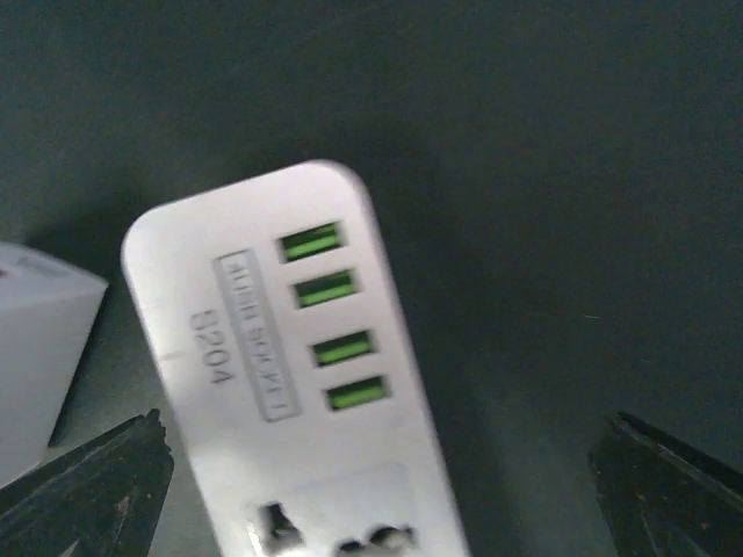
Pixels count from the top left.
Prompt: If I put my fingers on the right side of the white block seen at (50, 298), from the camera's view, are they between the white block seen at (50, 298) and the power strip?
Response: yes

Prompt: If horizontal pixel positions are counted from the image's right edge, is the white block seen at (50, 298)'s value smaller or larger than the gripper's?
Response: larger

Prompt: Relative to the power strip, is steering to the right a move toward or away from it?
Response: away from

